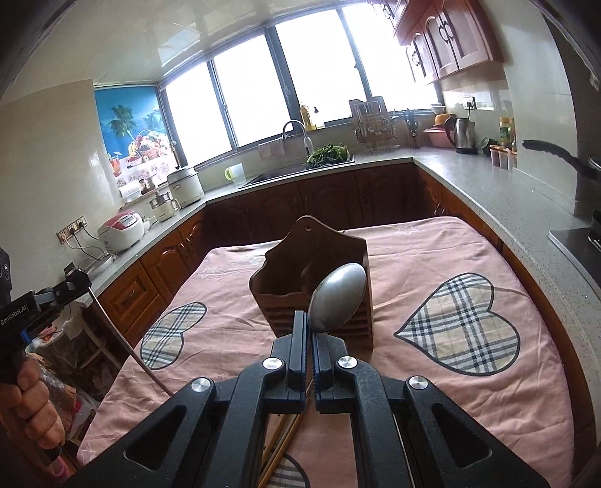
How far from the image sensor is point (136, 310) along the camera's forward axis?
0.939 meters

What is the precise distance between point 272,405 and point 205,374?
33.6cm

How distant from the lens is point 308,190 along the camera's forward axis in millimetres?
1375

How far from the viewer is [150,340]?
0.428 meters

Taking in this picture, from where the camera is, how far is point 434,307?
328 mm

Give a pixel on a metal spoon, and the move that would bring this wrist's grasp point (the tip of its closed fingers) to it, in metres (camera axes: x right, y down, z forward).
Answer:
(338, 300), offset (0.013, -0.018, -0.030)

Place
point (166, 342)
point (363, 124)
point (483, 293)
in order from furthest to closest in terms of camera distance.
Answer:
1. point (363, 124)
2. point (166, 342)
3. point (483, 293)

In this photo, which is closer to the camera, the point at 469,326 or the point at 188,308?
the point at 469,326

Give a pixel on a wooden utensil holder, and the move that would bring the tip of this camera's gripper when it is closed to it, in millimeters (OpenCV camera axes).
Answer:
(312,278), offset (7, -11, 150)

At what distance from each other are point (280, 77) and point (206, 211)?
4.475 feet

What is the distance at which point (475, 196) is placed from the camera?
51.0 centimetres

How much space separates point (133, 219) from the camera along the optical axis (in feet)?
3.648

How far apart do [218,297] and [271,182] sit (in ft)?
3.435

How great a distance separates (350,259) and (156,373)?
1.343 feet

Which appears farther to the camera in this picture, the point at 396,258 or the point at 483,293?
the point at 396,258

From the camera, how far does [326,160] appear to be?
1.446 m

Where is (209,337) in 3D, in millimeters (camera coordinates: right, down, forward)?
(-186, 155, 403)

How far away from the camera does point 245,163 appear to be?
6.235 feet

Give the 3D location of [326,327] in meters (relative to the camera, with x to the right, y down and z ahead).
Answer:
(0.009, 0.031, 0.101)
